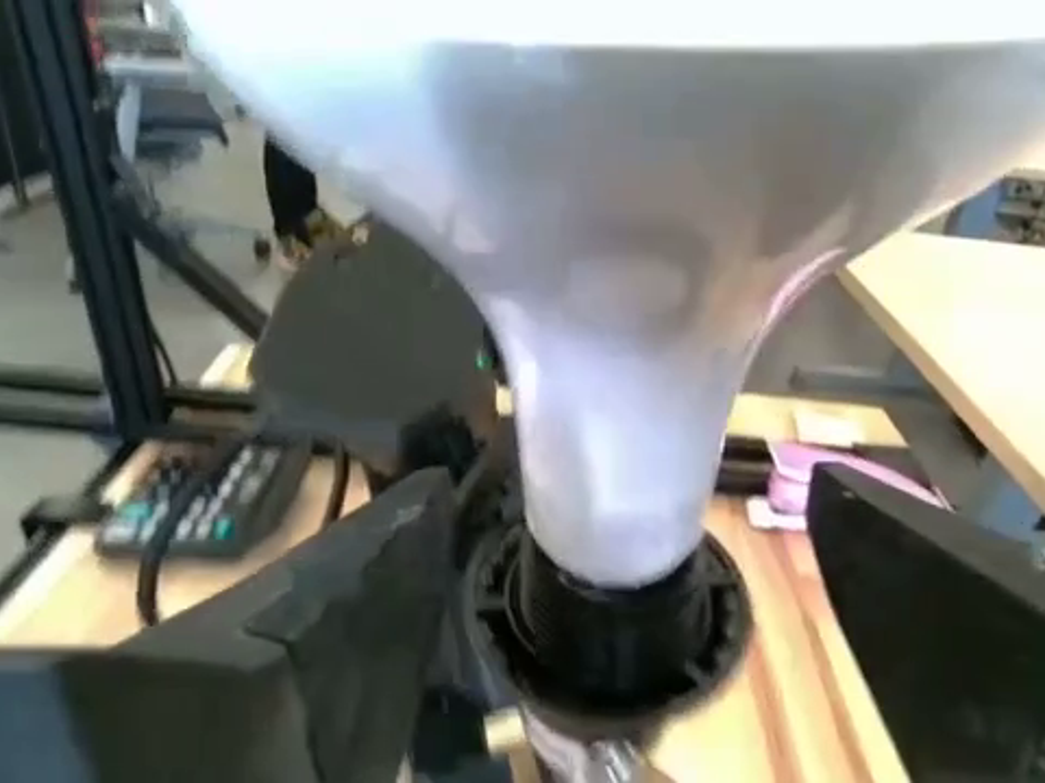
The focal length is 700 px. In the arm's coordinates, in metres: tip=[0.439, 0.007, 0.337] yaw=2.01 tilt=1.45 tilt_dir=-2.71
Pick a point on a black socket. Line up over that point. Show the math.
Black socket: at (604, 616)
Going straight down, the gripper lands at: (633, 509)
Gap right in the image: about -0.001 m
Gap up in the image: about 0.008 m (measured in the arm's xy plane; from this camera angle, the point appears below the landing spot)
Image right, in the arm's axes = (cos(yaw), sin(yaw)) = (cos(2.01), sin(2.01)) = (-0.425, 0.905)
Image up, in the arm's axes = (-sin(yaw), cos(yaw)) = (-0.905, -0.425)
Move = gap right * image right + gap up * image up = -0.001 * (-0.425, 0.905) + 0.008 * (-0.905, -0.425) = (-0.007, -0.004) m
New position = tip + move = (0.439, 0.007) + (-0.007, -0.004) = (0.432, 0.003) m
Distance to move = sqrt((-0.007)^2 + (-0.004)^2) = 0.008 m
Already lined up (within 0.02 m)? 0.008 < 0.02, so yes
